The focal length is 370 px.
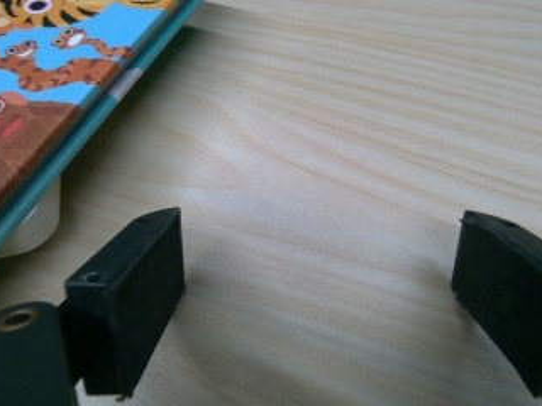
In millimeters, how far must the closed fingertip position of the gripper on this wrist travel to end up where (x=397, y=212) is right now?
27

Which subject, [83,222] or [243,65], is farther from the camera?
[243,65]

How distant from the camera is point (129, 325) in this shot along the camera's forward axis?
0.213 ft

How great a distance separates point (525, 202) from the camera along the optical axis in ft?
0.371

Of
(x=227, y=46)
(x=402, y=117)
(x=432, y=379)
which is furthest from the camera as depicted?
(x=227, y=46)

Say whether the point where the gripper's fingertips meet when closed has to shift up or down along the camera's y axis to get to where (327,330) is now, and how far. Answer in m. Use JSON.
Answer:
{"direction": "down", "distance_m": 0.027}

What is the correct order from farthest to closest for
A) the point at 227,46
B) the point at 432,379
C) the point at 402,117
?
1. the point at 227,46
2. the point at 402,117
3. the point at 432,379

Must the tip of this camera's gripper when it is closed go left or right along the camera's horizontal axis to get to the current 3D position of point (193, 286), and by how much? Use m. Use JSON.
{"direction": "left", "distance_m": 0.034}

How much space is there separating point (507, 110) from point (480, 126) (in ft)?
0.046

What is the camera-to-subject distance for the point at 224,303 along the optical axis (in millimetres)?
101

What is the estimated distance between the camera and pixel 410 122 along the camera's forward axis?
131 mm

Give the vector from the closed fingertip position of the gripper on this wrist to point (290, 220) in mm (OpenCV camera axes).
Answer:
(-6, -1, 1)

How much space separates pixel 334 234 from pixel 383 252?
15mm

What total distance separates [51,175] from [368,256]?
3.42 inches

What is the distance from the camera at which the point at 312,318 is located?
0.098m

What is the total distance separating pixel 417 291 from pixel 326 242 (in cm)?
2.9

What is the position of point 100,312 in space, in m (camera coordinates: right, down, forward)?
(-0.027, 0.018, 0.060)

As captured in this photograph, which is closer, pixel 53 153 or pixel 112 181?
pixel 53 153

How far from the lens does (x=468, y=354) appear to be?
0.092m

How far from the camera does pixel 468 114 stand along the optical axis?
132 mm

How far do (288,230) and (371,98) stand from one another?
0.063 meters

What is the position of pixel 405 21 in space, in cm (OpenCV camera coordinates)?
(5.9, -8.0, 15.9)

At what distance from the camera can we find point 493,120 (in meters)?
0.130

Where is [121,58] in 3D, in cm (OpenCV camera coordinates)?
(-4.2, -4.1, 10.5)

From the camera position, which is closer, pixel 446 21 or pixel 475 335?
pixel 475 335

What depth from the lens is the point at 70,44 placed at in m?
0.107

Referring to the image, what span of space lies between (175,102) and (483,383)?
0.429 feet
